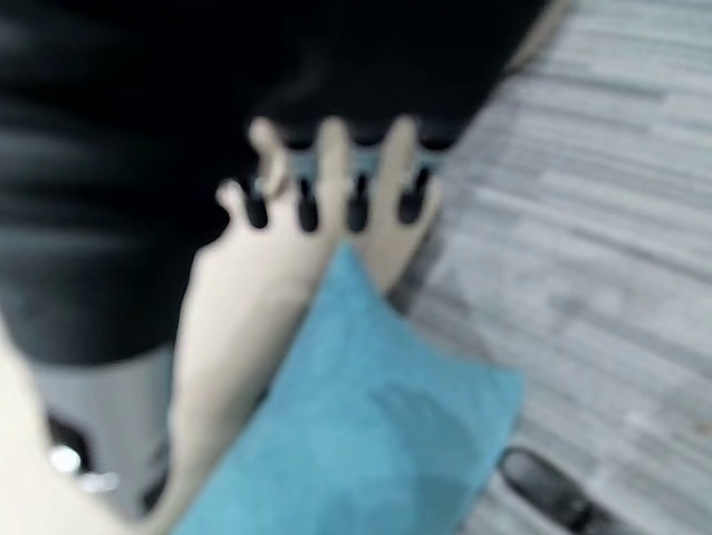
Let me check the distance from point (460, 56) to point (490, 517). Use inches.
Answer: 24.6
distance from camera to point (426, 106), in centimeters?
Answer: 8.8
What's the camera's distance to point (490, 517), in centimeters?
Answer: 51.2
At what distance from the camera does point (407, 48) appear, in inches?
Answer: 2.9
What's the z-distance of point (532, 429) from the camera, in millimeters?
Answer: 546
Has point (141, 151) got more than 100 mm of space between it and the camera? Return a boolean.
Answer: false
